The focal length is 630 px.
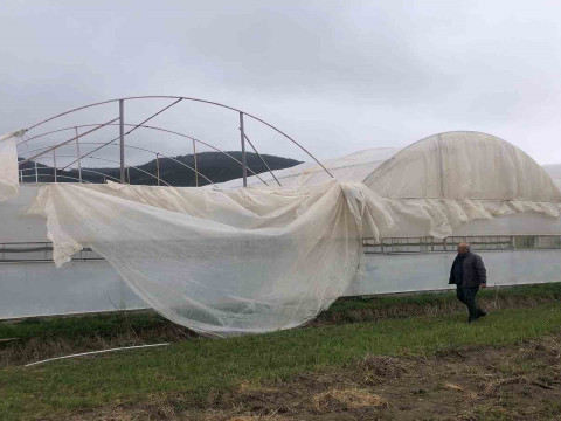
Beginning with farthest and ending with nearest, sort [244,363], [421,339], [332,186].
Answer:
[332,186], [421,339], [244,363]

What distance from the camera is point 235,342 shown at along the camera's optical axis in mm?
8019

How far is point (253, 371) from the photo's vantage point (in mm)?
6456

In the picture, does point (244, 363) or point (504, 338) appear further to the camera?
point (504, 338)

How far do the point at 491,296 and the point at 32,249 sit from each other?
28.9 feet

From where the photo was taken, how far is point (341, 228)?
9790 millimetres

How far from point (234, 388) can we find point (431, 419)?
1.78 metres

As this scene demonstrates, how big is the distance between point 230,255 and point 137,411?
3648 millimetres

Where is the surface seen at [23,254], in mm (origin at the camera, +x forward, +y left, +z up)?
(9714, 3901, -667)

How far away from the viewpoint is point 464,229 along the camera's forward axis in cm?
1136

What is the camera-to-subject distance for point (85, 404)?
209 inches

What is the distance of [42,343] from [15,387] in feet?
8.15

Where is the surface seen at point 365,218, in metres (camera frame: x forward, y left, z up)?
(9.85, -1.33, -0.12)

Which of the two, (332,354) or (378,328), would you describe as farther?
(378,328)

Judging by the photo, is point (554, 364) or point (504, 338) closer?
point (554, 364)

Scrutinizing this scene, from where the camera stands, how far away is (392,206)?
10.5m

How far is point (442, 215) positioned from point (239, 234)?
165 inches

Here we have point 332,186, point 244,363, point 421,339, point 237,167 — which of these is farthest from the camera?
point 237,167

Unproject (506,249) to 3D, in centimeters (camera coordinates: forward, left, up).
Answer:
(1232, -446, -77)

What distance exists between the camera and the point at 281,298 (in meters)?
8.96

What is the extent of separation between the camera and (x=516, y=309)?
1178 centimetres

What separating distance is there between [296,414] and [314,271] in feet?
14.3

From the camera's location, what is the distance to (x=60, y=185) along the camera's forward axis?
7.91 m
